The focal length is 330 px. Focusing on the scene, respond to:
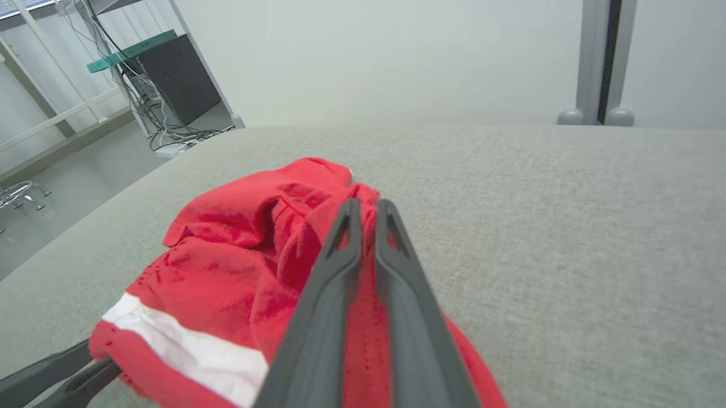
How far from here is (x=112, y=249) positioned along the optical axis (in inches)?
13.74

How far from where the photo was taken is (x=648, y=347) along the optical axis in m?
0.137

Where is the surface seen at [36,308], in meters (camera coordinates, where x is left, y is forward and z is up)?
(0.316, 0.311, -0.101)

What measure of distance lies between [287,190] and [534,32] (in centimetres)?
51.6

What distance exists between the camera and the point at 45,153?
7.022ft

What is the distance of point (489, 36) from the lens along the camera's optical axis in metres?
0.530

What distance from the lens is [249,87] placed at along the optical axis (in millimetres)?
960

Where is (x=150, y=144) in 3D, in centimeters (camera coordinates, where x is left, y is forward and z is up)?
(135.6, 206.9, 37.9)

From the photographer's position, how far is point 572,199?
0.218m

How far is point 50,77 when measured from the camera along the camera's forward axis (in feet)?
7.211

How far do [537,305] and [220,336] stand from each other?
16.5 cm

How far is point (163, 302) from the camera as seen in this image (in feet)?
0.613

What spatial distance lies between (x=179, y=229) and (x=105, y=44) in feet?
6.169

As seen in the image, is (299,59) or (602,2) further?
(299,59)

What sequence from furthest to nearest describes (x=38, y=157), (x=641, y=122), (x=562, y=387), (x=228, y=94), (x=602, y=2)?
(x=38, y=157) > (x=228, y=94) > (x=641, y=122) > (x=602, y=2) > (x=562, y=387)

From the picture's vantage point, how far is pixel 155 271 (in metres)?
0.200

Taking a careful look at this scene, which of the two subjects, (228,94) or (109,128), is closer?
(228,94)

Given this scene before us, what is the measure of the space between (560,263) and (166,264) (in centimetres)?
23.2

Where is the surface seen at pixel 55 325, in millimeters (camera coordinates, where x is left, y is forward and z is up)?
(264, 278, -105)

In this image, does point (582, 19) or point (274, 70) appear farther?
point (274, 70)

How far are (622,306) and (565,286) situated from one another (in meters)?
0.026

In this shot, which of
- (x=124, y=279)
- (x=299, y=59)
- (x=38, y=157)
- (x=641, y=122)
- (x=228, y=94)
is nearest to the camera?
(x=124, y=279)

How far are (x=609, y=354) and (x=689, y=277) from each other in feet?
0.208
